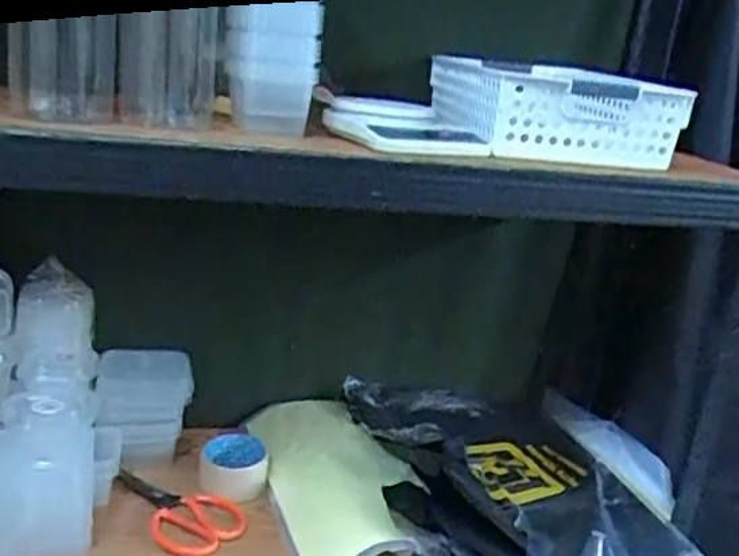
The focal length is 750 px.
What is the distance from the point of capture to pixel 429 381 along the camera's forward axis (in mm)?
1180

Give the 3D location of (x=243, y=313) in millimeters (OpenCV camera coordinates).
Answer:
(-180, 51, 1072)

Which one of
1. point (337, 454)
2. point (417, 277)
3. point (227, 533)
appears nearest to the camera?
point (227, 533)

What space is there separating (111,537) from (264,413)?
10.47 inches

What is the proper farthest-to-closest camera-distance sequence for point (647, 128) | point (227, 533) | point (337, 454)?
point (337, 454) → point (227, 533) → point (647, 128)

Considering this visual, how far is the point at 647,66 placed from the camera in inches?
40.23

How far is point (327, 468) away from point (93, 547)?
277 mm

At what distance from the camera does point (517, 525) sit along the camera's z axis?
88.0 centimetres

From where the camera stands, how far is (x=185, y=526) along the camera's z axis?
860 millimetres

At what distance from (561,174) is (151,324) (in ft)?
2.020

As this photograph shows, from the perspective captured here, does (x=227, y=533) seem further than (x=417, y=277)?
No

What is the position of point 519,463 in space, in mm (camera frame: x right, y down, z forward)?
(201, 248, 1006)

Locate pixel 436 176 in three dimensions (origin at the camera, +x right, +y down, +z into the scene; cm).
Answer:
(6.2, -9.5, 70.5)

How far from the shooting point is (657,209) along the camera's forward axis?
79.9 centimetres

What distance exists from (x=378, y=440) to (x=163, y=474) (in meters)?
0.289

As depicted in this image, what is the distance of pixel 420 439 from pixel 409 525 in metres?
0.133

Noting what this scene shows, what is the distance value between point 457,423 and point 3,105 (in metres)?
0.718

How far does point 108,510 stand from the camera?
0.873 m

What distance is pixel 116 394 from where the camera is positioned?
89.1 cm

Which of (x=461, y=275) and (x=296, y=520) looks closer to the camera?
(x=296, y=520)

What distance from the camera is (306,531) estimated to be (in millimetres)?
850

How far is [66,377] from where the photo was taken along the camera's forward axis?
2.684 feet

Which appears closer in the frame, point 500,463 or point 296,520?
point 296,520
